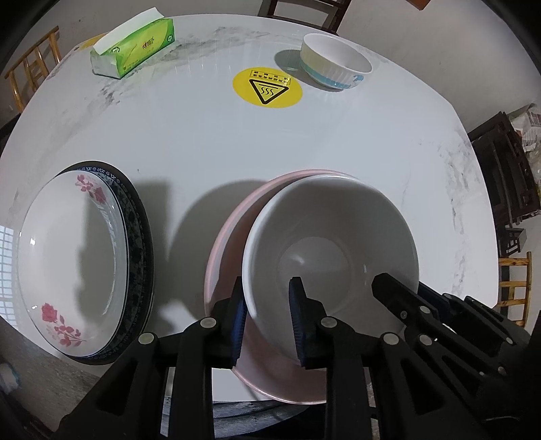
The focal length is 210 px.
(1) Of the spot at (205, 98) and the spot at (132, 211), which is a longer way from the camera?
Solution: the spot at (205, 98)
(2) Determine the distance from the spot at (132, 211) to the spot at (187, 147). Report lengths in millimeters.
Solution: 95 mm
(3) How far into the scene is the spot at (215, 350), counting from the camera? Report lengths in millimeters.
Solution: 66 mm
(4) If I'm looking through this camera, how far away is the spot at (439, 156)? Report lengths in millimeters.
Solution: 303 mm
